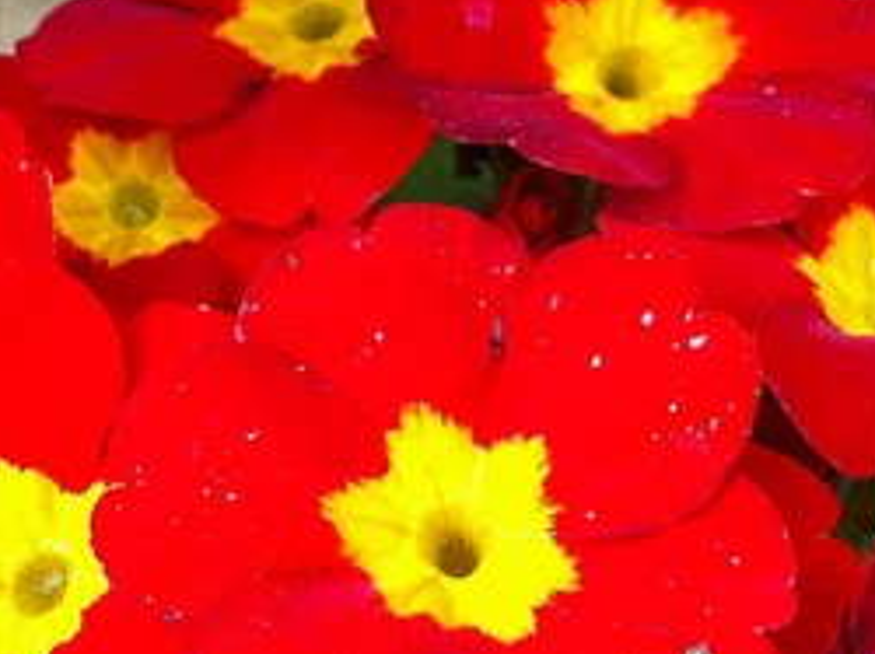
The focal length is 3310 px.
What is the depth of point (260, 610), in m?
0.208
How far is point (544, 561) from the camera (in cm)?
21.5
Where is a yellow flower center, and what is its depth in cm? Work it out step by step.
Position in the image: (456, 529)
Edges: (379, 477), (561, 592)
Size in pixels = √((561 - 379)² + (592 - 477)²) = 215 px
Real size ≈ 1.4 cm
Distance = focal length × real size / size in pixels = 3310 × 1.4 / 215 = 21.6 cm
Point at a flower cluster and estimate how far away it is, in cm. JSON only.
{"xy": [386, 463], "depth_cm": 21.8}
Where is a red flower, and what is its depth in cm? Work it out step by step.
Position in the image: (460, 515)
Edges: (110, 473), (789, 550)
Size in pixels = √((789 - 110)² + (550 - 473)²) = 683 px
Real size ≈ 4.4 cm
Distance = focal length × real size / size in pixels = 3310 × 4.4 / 683 = 21.3 cm
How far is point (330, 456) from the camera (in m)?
0.215
